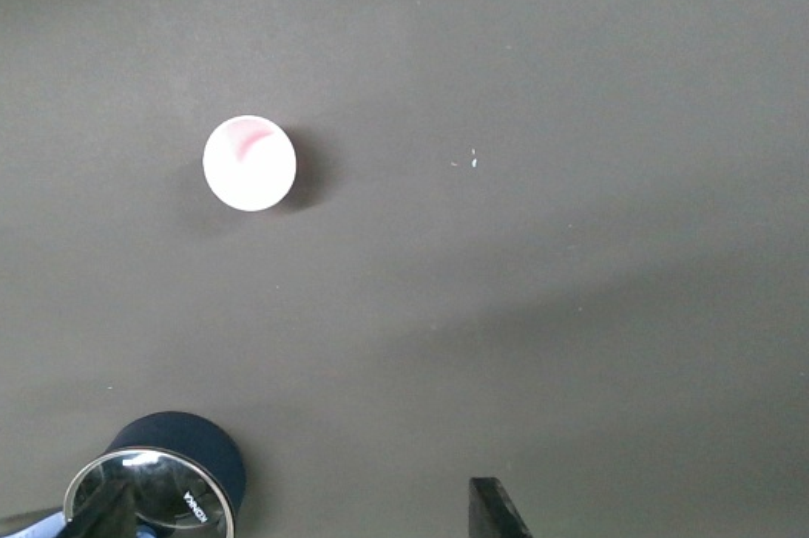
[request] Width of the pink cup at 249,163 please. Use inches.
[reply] 3.1in
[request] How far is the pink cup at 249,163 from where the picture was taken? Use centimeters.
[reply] 51.2cm
